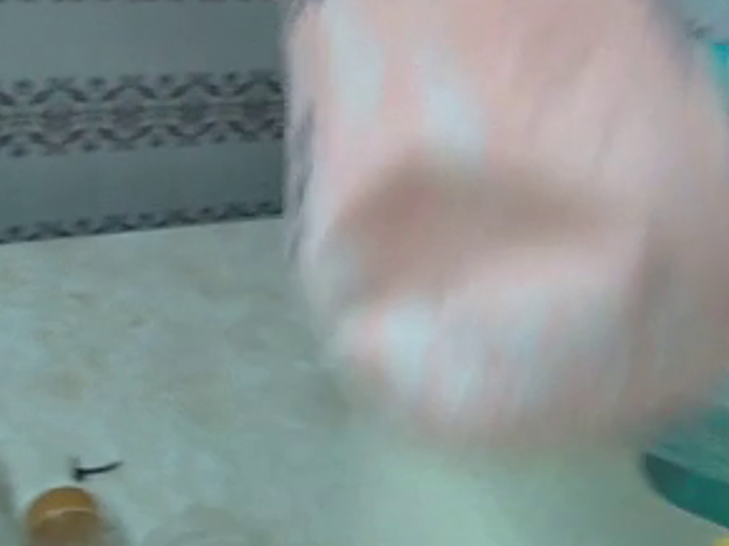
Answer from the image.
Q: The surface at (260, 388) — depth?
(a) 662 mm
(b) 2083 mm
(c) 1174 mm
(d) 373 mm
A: a
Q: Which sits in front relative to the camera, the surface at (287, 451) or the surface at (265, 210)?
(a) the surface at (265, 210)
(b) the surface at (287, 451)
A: b
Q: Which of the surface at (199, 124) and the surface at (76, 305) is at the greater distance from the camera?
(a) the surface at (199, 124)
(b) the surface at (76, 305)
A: a
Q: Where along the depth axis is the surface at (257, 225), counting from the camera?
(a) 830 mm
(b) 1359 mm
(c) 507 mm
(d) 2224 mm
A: a
